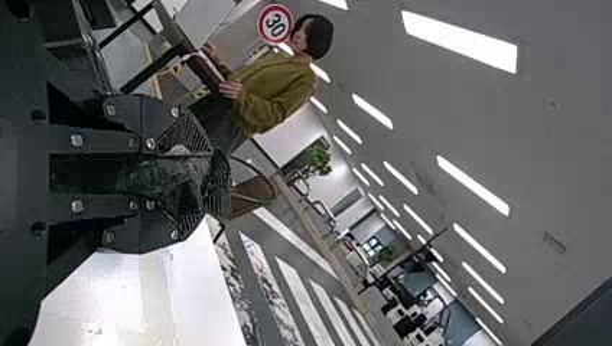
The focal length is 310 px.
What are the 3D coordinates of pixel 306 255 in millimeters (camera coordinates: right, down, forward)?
(-76, 1512, 5617)

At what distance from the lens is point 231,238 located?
9.961 feet

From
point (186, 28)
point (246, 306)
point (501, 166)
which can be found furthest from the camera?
point (501, 166)

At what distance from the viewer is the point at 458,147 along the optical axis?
4.056 metres

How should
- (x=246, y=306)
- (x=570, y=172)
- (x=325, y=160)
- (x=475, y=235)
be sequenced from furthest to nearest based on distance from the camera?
(x=325, y=160) > (x=475, y=235) > (x=570, y=172) > (x=246, y=306)

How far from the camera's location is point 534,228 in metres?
3.756

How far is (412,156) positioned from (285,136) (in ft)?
11.040

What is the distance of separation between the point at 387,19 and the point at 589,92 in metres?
2.160

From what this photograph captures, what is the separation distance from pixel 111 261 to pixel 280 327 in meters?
2.492

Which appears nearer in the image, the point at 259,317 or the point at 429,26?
the point at 259,317

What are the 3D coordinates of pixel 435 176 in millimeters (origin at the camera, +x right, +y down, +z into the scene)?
(2166, 87, 5458)

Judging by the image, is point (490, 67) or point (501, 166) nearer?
point (490, 67)

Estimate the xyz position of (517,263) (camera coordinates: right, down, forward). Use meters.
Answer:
(3.274, 1.454, 4.930)

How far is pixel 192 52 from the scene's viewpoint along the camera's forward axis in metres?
1.236

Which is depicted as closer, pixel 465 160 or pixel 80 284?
pixel 80 284

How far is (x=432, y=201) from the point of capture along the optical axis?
6.322m

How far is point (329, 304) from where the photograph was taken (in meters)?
4.452

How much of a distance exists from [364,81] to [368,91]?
229 millimetres

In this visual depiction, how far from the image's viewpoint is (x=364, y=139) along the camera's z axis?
776.1cm

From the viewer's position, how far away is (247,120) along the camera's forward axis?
1.504 metres

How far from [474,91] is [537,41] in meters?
0.941

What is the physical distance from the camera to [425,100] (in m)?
3.985

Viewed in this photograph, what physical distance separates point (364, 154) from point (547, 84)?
571.5cm
